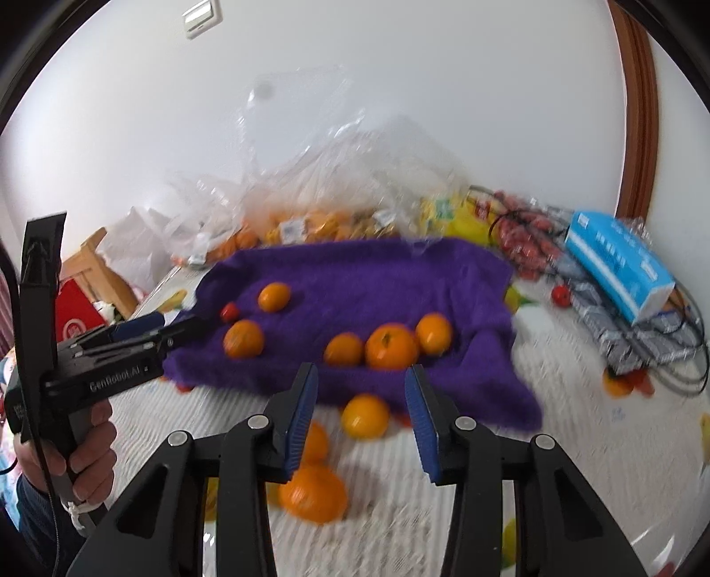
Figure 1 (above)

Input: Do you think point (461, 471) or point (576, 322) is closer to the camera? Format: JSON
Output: {"result": "point (461, 471)"}
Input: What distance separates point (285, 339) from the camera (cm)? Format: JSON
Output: {"result_cm": 28.1}
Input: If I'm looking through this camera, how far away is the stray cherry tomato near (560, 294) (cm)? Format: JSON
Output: {"result_cm": 24.7}
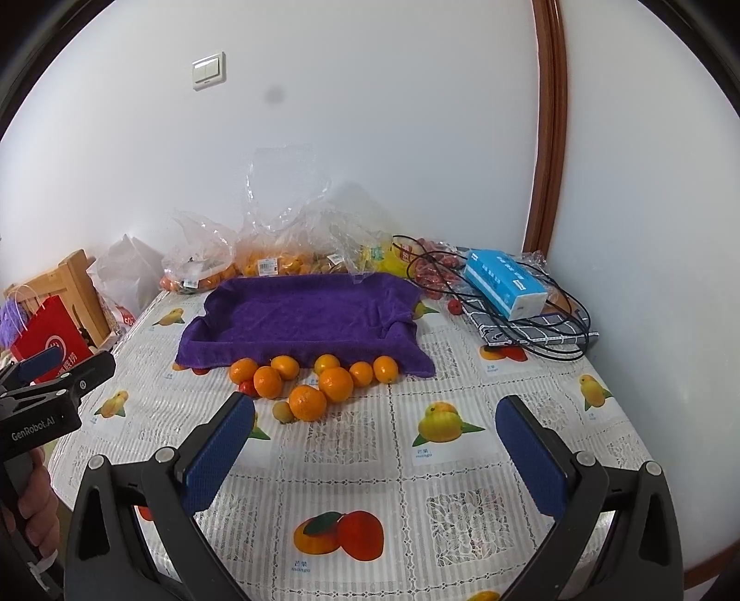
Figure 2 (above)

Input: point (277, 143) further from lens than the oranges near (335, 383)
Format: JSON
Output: {"result": true}
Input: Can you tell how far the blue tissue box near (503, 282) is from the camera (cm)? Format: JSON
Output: {"result_cm": 45.1}
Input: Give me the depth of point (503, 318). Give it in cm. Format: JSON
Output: {"result_cm": 45.7}
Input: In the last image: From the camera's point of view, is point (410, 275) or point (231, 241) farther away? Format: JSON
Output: {"result": "point (410, 275)"}
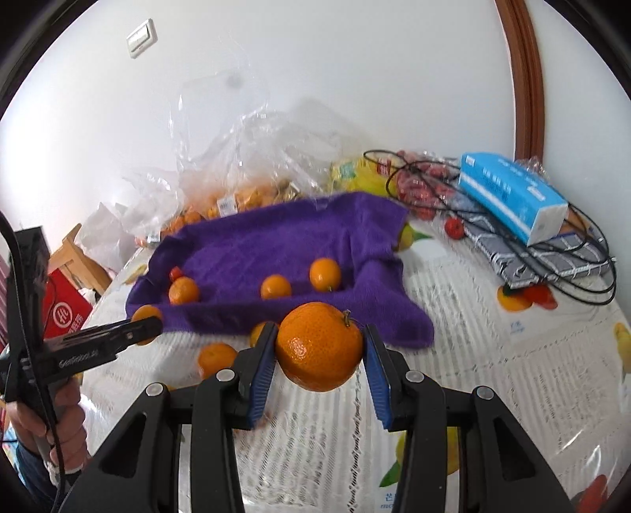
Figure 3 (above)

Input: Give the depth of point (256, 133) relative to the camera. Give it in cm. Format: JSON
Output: {"result_cm": 33.3}
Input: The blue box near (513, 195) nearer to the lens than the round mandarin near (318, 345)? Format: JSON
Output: {"result": false}
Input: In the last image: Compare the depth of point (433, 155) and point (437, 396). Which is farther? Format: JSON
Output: {"result": "point (433, 155)"}
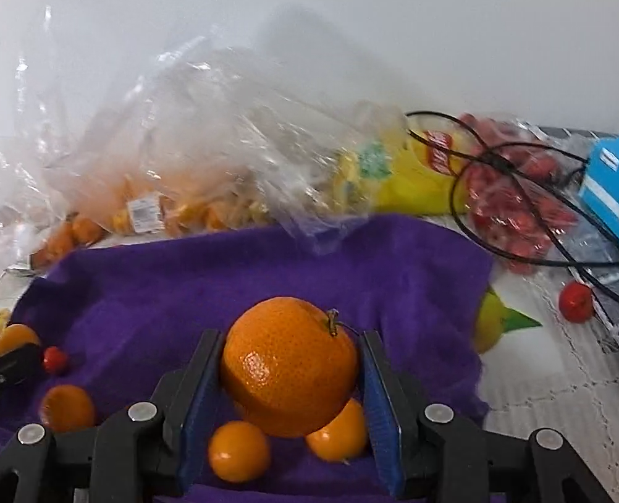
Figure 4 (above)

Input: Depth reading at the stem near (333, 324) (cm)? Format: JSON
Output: {"result_cm": 11.1}
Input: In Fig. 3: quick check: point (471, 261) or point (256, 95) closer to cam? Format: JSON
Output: {"result": "point (471, 261)"}
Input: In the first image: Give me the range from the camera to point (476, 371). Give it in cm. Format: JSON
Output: {"result_cm": 17.7}
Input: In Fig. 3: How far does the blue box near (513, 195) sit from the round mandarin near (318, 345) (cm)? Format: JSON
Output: {"result_cm": 28.2}
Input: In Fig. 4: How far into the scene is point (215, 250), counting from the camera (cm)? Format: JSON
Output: {"result_cm": 31.2}
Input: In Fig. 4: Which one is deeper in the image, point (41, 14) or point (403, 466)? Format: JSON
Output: {"result": "point (41, 14)"}
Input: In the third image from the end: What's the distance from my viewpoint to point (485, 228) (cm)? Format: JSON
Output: {"result_cm": 68.1}
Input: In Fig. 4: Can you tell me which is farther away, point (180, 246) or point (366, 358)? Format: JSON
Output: {"result": "point (180, 246)"}
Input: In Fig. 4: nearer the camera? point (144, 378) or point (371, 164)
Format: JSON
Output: {"result": "point (144, 378)"}
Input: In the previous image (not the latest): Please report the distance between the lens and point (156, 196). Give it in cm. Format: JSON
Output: {"result_cm": 36.2}
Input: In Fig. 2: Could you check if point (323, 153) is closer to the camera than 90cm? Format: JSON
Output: {"result": true}
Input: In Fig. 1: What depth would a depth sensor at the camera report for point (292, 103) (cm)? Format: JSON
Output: {"result_cm": 38.0}
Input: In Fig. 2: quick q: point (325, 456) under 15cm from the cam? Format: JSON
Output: {"result": false}
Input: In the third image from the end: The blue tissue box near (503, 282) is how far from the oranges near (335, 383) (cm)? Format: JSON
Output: {"result_cm": 32.6}
